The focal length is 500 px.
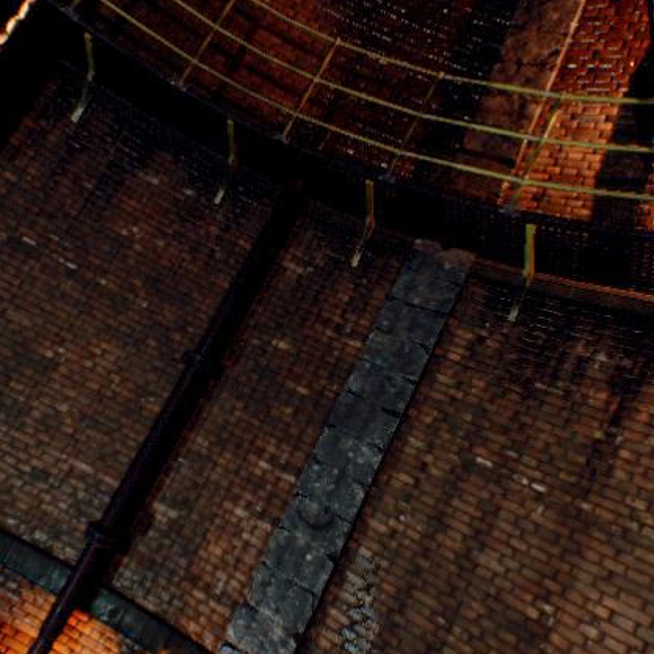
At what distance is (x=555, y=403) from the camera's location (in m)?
4.86

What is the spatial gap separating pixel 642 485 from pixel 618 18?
4928mm

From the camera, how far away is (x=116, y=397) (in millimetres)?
5593

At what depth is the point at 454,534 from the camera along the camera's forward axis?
15.4 feet

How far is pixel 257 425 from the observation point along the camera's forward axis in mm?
5535

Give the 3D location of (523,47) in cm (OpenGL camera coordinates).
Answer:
(221, 315, -594)

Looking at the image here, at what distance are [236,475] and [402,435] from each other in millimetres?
1856

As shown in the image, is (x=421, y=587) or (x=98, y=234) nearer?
(x=421, y=587)

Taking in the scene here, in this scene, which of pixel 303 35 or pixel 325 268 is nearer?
pixel 325 268

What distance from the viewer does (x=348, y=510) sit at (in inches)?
193

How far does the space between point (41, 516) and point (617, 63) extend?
26.1 feet

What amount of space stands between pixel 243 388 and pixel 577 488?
3.47m

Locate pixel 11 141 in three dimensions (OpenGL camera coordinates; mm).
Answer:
(-3578, 2076, -5649)

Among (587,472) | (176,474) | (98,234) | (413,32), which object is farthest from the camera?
(413,32)

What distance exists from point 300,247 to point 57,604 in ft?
15.1

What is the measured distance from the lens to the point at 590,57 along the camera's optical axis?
5.84m

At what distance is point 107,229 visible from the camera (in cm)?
590

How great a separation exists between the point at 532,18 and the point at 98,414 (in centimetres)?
665

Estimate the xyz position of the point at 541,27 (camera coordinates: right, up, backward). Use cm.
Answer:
(240, 334, -589)

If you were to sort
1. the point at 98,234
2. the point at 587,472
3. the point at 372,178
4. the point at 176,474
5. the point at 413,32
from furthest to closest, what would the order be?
1. the point at 413,32
2. the point at 98,234
3. the point at 176,474
4. the point at 372,178
5. the point at 587,472

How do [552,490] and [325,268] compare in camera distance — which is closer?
[552,490]

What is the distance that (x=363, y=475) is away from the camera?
4985mm

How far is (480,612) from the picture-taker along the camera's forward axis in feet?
14.3
